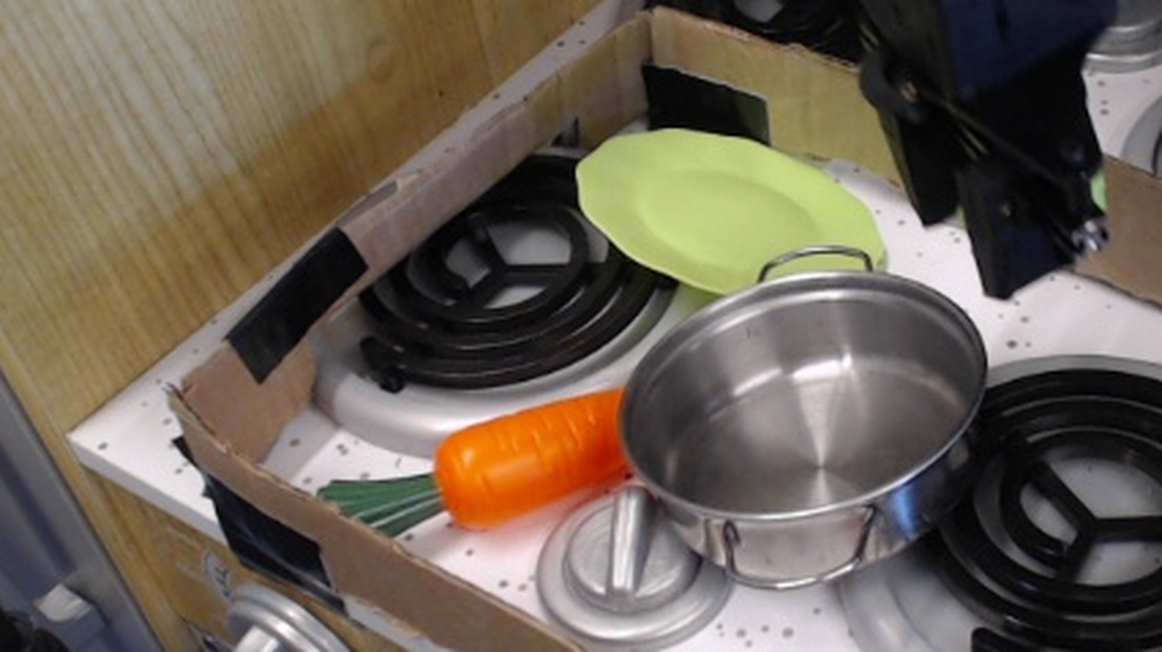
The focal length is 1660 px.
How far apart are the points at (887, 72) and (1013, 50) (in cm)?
4.4
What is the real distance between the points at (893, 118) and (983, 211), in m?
0.04
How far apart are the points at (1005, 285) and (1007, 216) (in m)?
0.03
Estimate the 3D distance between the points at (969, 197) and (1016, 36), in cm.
4.0
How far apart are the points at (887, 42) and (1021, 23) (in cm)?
5.2
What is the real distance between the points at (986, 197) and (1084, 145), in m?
0.03
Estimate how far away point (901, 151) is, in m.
0.43
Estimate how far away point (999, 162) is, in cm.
38.4
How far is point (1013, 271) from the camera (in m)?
0.41
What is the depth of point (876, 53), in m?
0.42
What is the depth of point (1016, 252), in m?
0.41
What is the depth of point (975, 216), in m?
0.40
